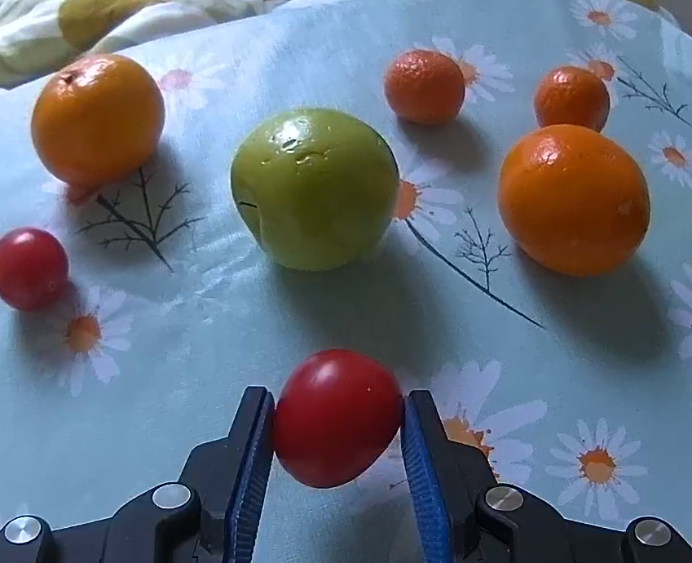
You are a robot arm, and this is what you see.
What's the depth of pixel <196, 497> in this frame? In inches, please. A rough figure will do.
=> 3 inches
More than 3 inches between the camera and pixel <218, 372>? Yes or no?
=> Yes
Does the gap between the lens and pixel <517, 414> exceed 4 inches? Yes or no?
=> Yes
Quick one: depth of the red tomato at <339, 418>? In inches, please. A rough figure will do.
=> 4 inches
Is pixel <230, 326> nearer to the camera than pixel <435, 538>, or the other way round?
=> Pixel <435, 538>
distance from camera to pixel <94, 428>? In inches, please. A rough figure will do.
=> 6 inches
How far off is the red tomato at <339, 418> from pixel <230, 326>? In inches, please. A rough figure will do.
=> 3 inches
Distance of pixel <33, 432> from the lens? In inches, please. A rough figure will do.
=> 6 inches
